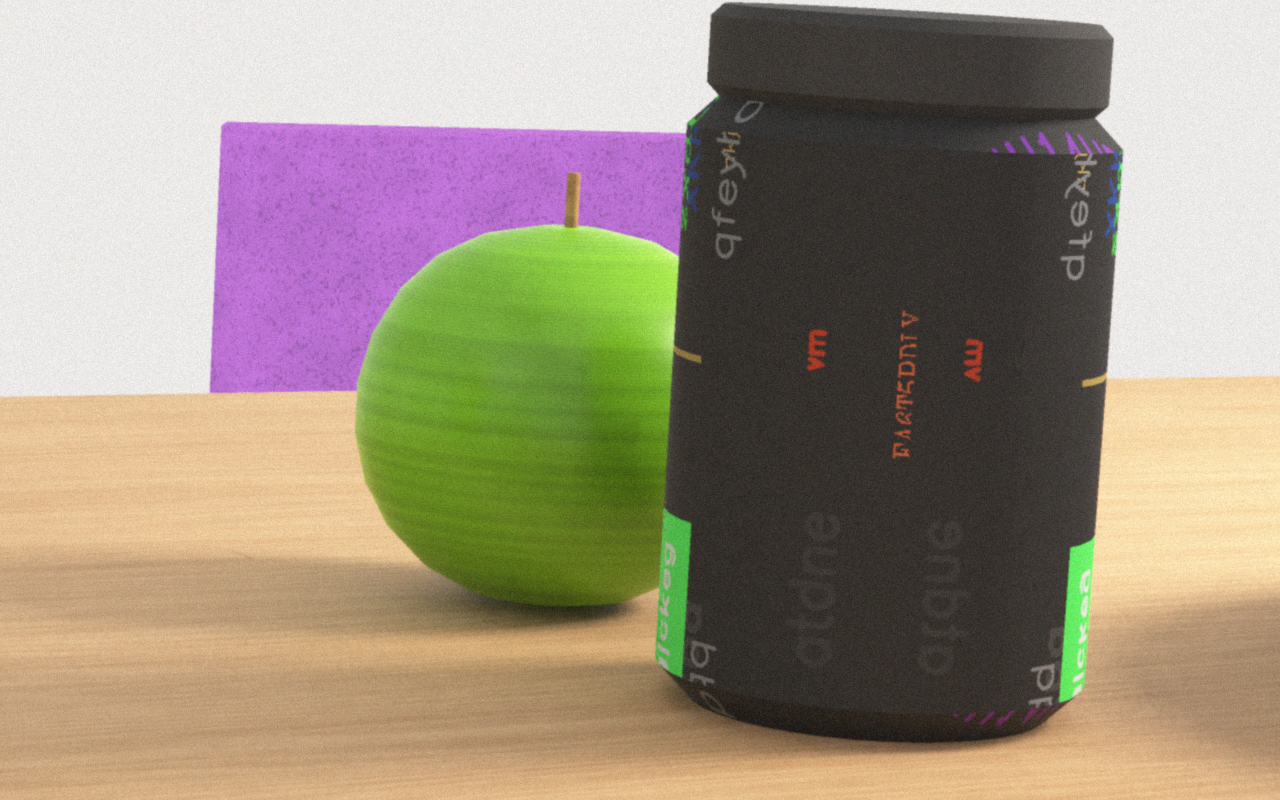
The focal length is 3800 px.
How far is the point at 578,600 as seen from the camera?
0.696 meters

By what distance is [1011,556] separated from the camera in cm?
60.2

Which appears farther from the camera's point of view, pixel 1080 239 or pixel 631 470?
pixel 631 470

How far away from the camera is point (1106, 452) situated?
973mm

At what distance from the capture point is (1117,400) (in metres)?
1.087

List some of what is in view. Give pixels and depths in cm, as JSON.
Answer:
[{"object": "jar", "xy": [889, 372], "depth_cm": 59.3}]

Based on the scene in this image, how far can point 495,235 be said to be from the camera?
2.299 ft

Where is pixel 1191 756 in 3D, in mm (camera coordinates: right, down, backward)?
(88, 57, -609)

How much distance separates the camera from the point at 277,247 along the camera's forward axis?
3.477 m

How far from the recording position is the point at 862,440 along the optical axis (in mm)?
595

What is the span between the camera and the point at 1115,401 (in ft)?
3.557

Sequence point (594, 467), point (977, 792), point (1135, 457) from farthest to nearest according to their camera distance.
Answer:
1. point (1135, 457)
2. point (594, 467)
3. point (977, 792)

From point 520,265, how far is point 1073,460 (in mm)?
123

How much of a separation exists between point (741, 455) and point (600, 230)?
110 millimetres

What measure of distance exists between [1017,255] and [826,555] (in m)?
0.056

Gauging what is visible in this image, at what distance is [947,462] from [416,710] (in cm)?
9.4

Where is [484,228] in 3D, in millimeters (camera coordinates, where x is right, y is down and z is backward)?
(-147, -162, -3588)
